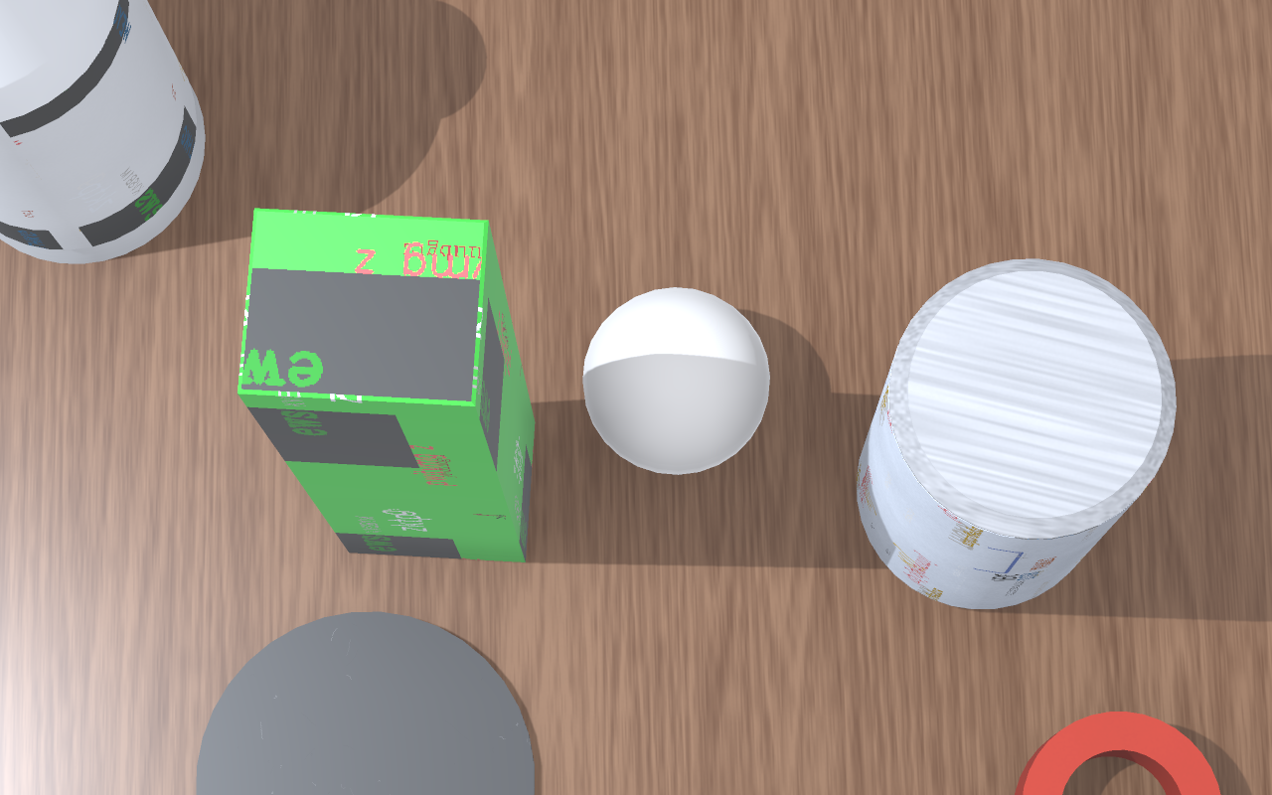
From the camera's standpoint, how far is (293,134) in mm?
775

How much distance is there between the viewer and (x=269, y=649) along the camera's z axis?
2.425ft

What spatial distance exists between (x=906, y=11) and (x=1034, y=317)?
17.2 cm

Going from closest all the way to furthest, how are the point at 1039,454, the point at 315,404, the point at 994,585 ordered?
the point at 315,404
the point at 1039,454
the point at 994,585

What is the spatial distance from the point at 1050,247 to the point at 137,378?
0.255m

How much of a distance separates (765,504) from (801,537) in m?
0.013

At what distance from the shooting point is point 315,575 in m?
0.747

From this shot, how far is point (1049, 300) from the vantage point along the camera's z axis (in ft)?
2.086

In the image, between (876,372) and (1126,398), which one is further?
(876,372)

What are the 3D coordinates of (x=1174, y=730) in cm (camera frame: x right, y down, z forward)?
(14.0, 8.7, 71.7)

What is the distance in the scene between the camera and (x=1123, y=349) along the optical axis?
63.3 cm

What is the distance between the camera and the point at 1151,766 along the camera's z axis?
72.6cm

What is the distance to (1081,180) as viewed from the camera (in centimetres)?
76.9

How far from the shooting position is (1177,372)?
75.7 cm

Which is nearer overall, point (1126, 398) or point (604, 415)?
point (1126, 398)

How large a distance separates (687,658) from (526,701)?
4.5 cm

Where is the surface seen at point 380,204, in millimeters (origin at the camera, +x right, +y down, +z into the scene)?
(-71, -54, 770)

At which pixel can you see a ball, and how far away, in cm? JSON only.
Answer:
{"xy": [676, 381], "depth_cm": 70.8}
